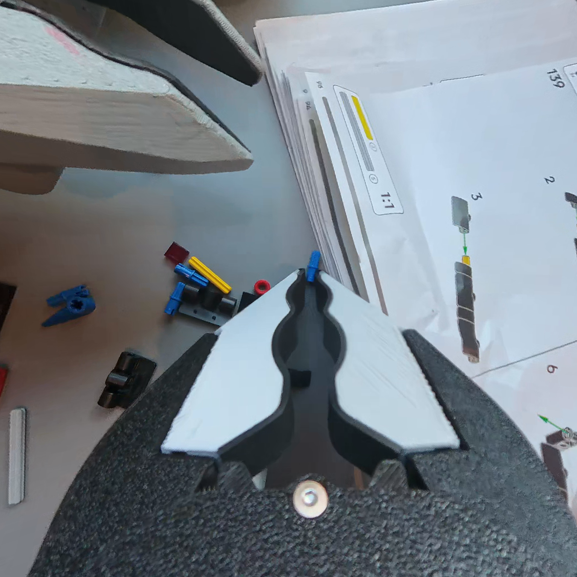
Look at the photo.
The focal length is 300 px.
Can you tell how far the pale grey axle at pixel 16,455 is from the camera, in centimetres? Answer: 13
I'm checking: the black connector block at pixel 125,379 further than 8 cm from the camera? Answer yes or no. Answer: Yes.
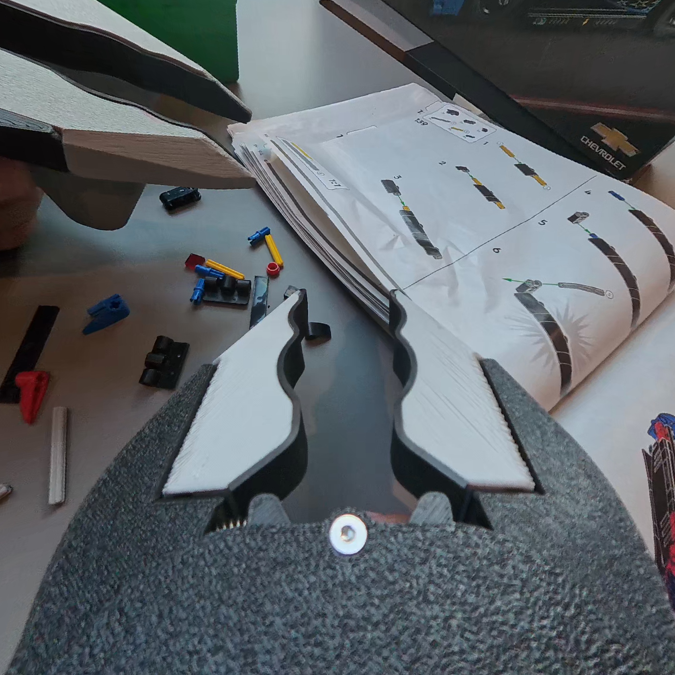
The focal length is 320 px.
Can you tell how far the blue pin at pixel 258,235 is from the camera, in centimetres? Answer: 20
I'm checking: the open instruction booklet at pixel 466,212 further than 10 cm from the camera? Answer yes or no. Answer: Yes.
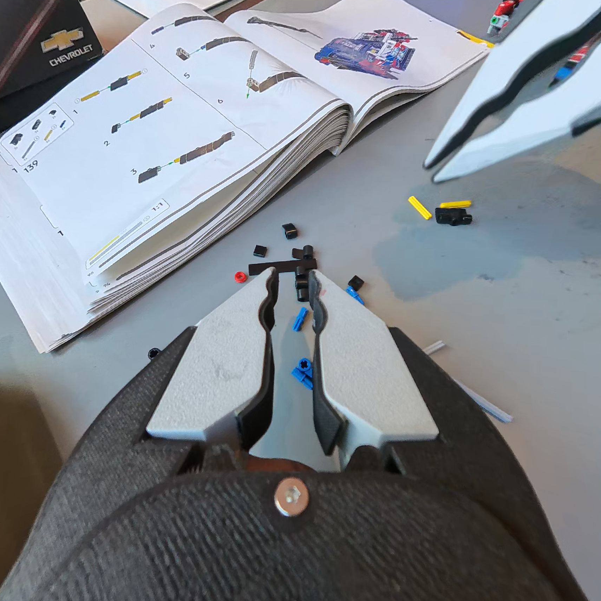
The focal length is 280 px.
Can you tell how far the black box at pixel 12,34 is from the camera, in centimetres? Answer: 25
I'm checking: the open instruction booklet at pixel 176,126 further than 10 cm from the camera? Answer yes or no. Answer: Yes.
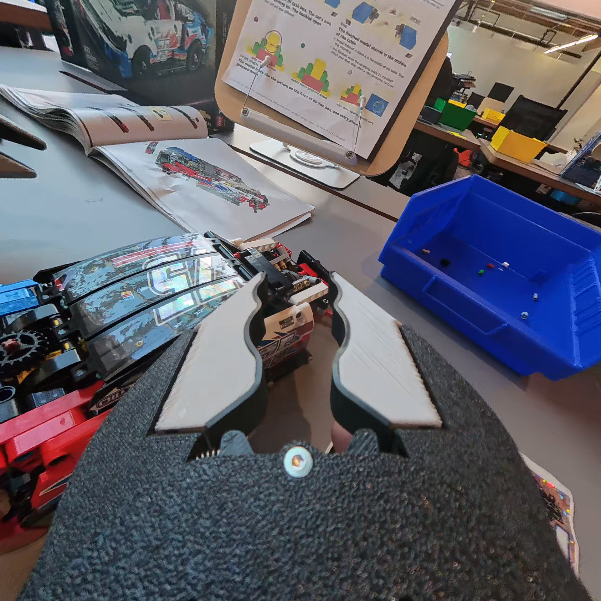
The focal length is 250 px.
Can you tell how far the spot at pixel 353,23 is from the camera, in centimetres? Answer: 39
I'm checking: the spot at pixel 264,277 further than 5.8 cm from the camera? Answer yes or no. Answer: Yes.
